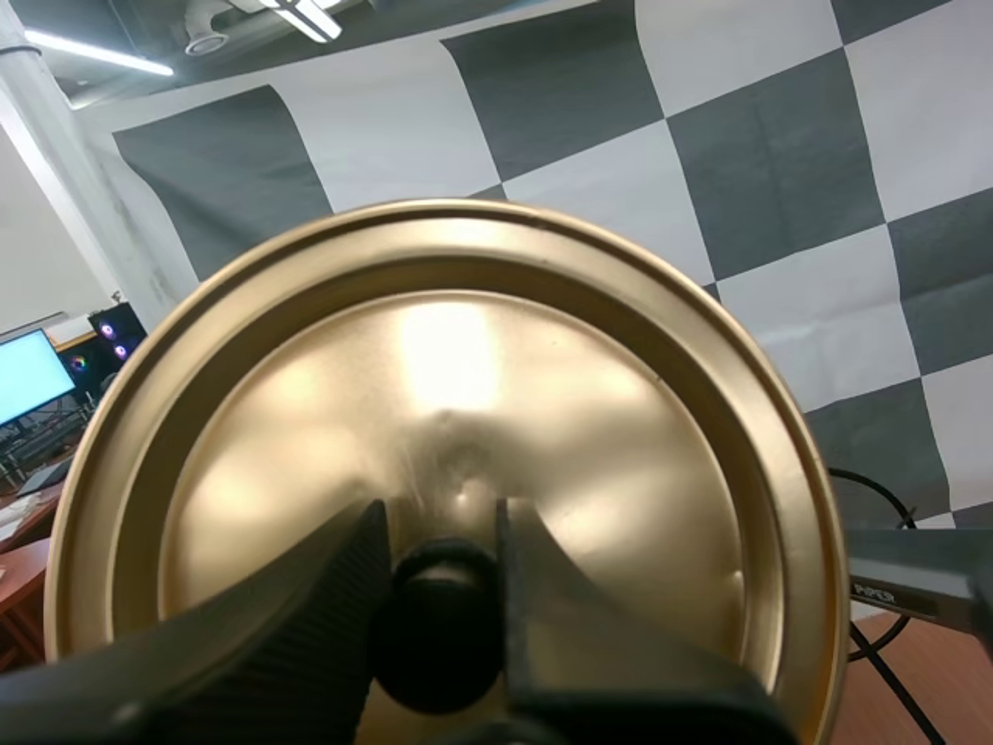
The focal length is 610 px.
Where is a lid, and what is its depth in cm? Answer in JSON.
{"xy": [439, 357], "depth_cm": 15.1}
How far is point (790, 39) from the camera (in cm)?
51.5
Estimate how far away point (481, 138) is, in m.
0.563
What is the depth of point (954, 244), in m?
0.538
